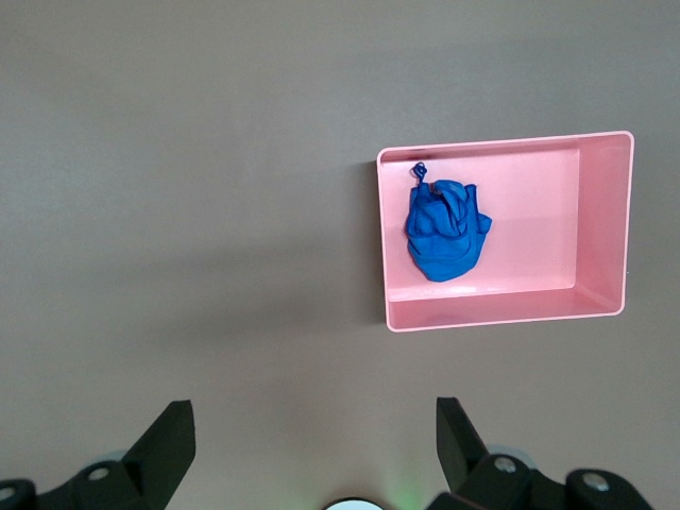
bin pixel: (x=601, y=234)
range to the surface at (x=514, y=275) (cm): 64.2
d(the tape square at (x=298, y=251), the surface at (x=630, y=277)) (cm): Can't see any tape square.
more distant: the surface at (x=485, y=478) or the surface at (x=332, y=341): surface at (x=332, y=341)
